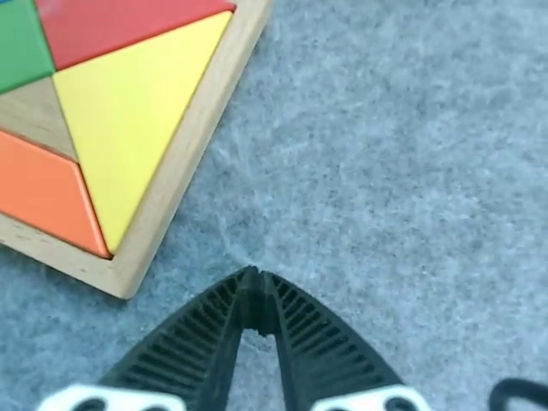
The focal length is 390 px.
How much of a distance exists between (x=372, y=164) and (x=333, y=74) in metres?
0.04

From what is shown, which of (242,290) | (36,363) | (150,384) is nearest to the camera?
(150,384)

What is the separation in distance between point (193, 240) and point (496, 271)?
107 millimetres

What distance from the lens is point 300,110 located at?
0.14m

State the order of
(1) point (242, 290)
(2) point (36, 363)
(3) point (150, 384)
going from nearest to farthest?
(3) point (150, 384) < (1) point (242, 290) < (2) point (36, 363)

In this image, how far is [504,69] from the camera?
0.15m

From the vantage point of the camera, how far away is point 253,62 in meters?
0.15

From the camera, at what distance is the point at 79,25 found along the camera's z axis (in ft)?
0.46

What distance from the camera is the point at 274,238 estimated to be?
5.43 inches

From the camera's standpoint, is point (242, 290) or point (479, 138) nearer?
point (242, 290)

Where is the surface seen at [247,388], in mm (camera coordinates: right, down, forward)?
(-12, 61, 130)

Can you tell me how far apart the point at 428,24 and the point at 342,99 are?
0.05 meters

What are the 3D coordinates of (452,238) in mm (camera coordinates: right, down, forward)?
(60, 12, 138)

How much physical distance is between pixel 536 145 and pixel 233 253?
0.12m

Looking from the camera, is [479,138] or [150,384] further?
[479,138]

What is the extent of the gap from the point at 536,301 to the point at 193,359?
118 mm

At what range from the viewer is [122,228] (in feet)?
0.42

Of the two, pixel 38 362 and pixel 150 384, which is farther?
pixel 38 362

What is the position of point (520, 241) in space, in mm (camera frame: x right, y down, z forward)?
(83, 13, 137)

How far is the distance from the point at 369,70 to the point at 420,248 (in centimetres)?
6.9

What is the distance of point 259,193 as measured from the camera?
140 mm

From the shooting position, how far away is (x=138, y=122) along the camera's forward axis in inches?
5.29

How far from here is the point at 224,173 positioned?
0.464 feet
